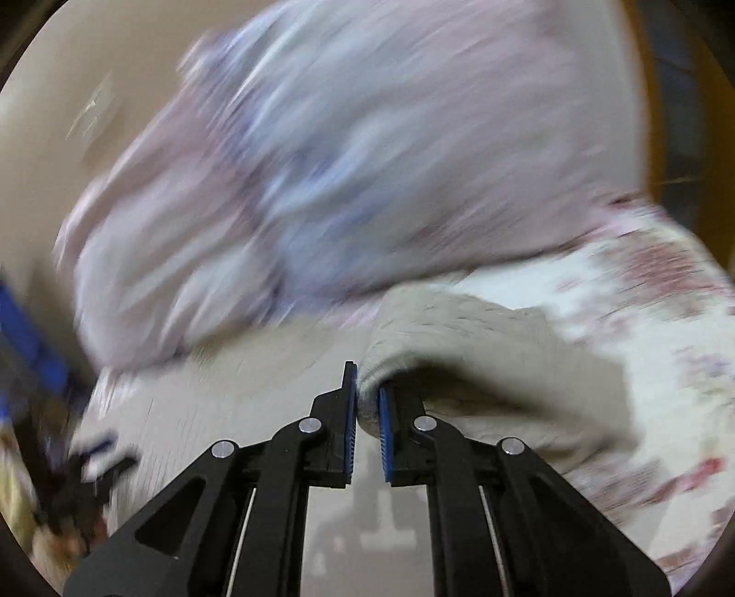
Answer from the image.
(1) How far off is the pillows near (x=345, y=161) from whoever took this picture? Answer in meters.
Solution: 0.248 meters
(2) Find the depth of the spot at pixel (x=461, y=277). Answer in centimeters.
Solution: 29.8 centimeters
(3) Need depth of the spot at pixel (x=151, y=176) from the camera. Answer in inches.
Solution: 9.9 inches
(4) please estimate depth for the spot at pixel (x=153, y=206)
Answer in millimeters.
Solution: 262 millimeters
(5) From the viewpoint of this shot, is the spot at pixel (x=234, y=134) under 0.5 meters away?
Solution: yes
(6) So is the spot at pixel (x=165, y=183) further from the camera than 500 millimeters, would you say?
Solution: no
